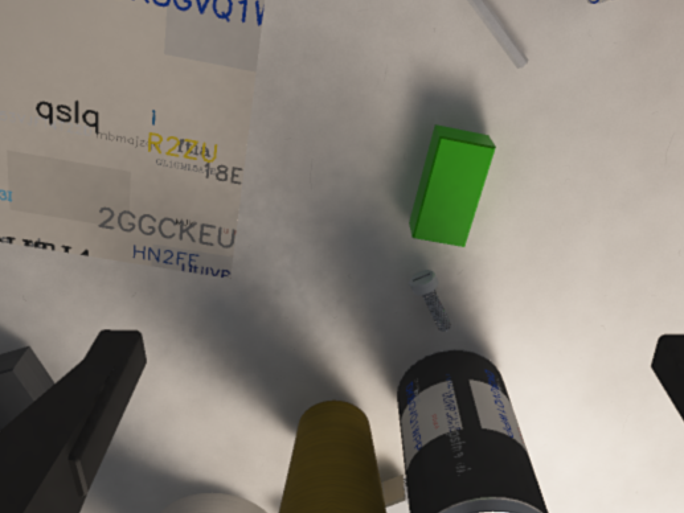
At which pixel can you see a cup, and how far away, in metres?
[332,505], 0.331 metres

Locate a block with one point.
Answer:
[451, 185]

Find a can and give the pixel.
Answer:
(470,476)

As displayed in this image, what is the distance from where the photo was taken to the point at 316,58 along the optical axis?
0.32 m

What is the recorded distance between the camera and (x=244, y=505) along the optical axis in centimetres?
45.0

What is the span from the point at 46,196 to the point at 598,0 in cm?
28.3

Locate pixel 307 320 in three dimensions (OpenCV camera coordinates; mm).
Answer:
(-20, 37, 390)

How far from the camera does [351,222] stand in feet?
1.19

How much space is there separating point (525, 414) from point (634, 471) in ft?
0.31

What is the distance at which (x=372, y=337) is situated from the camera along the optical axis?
395 mm

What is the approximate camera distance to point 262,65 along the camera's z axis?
1.062 feet

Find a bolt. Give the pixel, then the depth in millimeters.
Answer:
(427, 290), 363 millimeters

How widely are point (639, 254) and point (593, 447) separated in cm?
14.2

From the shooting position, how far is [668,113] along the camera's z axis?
0.33m

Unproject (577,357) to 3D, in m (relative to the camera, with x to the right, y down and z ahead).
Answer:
(0.142, 0.061, 0.402)

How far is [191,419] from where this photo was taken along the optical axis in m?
0.42

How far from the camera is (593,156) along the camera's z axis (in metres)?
0.34
